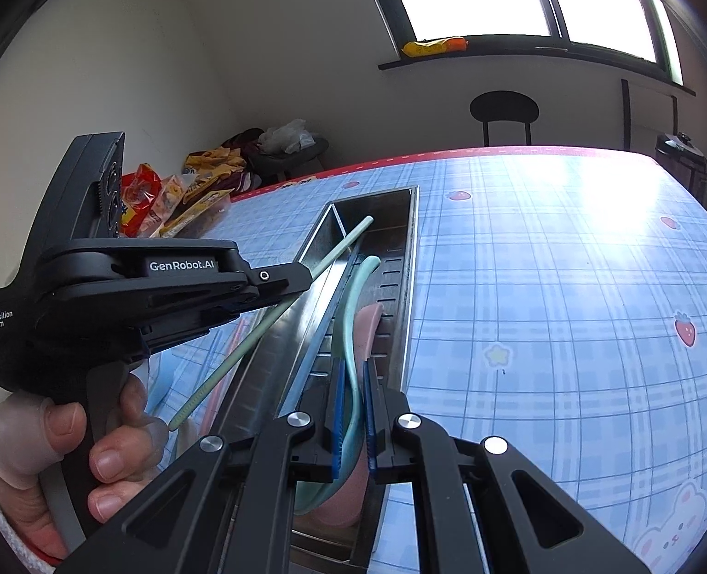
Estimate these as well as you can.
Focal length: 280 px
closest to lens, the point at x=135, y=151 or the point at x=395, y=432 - The point at x=395, y=432
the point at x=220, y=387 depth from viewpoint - 198mm
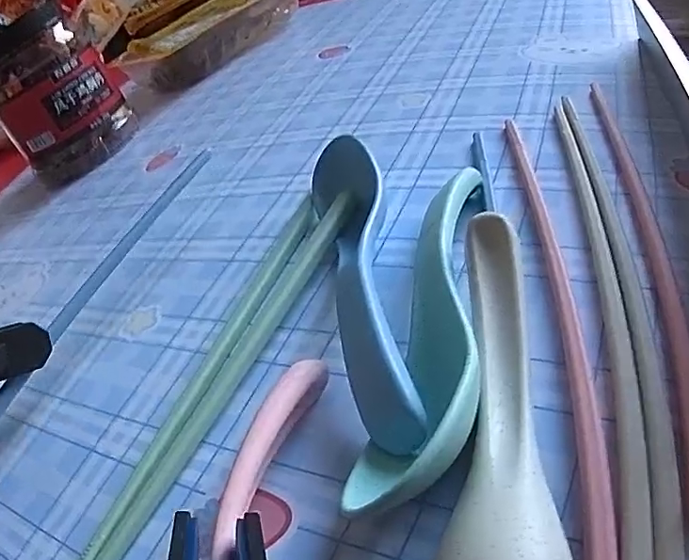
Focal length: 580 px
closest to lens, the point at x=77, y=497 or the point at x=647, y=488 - The point at x=647, y=488
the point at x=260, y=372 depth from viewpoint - 191mm
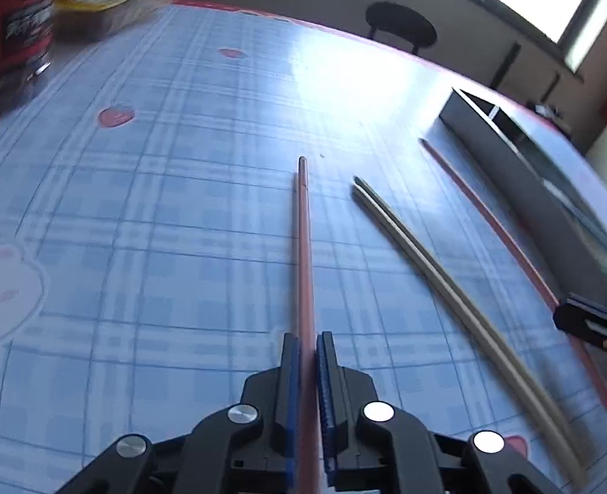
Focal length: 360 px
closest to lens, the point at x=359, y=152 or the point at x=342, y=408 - The point at x=342, y=408
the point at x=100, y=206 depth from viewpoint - 147mm
